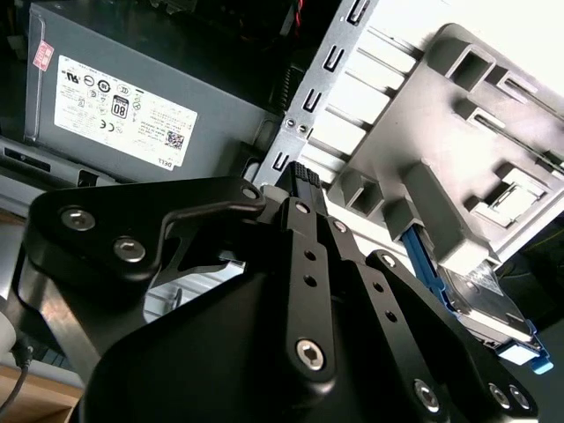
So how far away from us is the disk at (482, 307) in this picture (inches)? Around 11.5 inches.
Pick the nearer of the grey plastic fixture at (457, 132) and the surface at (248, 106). Going with the surface at (248, 106).
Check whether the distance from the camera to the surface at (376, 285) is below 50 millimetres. nope
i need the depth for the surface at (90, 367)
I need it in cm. About 6.3 centimetres.
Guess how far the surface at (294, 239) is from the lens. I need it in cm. 9.8 centimetres.
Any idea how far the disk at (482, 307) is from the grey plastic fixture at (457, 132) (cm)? roughly 17.1 centimetres
